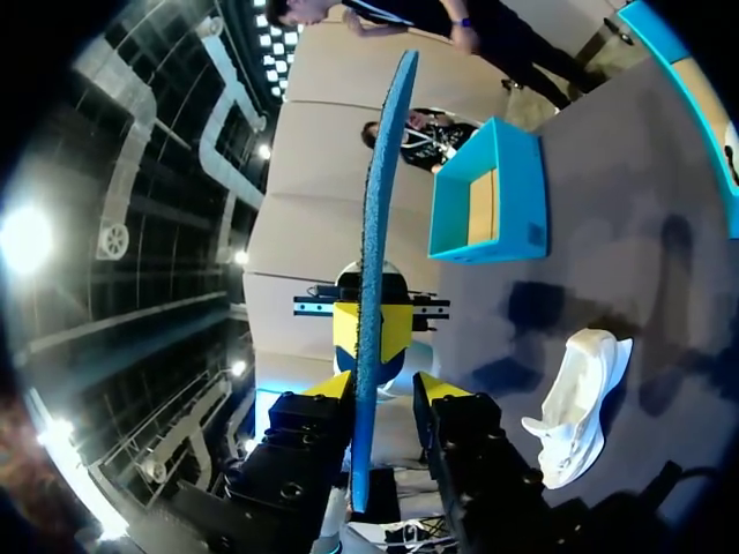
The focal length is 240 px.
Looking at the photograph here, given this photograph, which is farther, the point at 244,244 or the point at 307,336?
the point at 244,244

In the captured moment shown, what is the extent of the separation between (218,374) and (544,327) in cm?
690.6

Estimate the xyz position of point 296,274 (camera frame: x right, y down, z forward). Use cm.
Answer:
(-62.7, -6.8, 161.9)

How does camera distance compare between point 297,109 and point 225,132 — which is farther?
point 225,132

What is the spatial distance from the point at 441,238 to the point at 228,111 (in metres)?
5.637

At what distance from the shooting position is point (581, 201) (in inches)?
13.05

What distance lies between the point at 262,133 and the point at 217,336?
527.2cm

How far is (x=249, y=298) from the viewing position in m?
1.630

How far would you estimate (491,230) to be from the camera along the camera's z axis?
64.7cm

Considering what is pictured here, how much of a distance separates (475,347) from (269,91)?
6502mm

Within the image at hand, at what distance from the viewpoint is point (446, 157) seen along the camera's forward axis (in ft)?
4.722

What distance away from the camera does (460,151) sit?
0.581m

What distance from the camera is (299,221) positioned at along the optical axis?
67.11 inches

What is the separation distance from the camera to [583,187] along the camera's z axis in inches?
12.61

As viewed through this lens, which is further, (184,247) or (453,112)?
(184,247)

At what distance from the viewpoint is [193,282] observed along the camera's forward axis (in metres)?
4.076

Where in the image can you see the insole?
(381, 196)

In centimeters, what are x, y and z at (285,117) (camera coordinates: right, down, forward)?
(-79.8, -132.8, 148.1)
